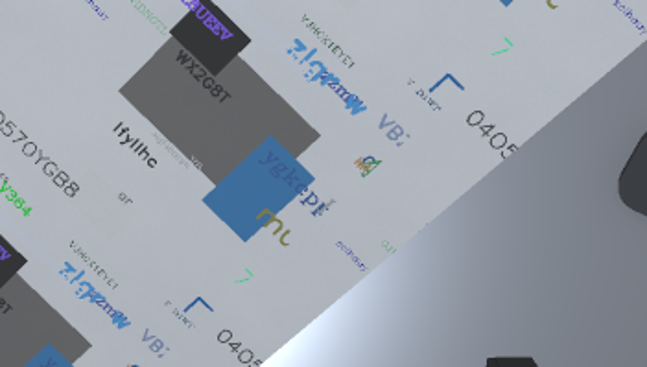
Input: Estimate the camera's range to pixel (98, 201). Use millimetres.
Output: 411 mm
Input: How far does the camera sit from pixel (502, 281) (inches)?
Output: 15.7 in
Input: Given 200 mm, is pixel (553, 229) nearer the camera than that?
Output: no
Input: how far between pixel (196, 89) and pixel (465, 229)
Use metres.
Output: 0.076 m
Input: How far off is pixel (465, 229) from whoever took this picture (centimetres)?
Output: 39.5 cm
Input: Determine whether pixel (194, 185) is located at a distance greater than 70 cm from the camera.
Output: no
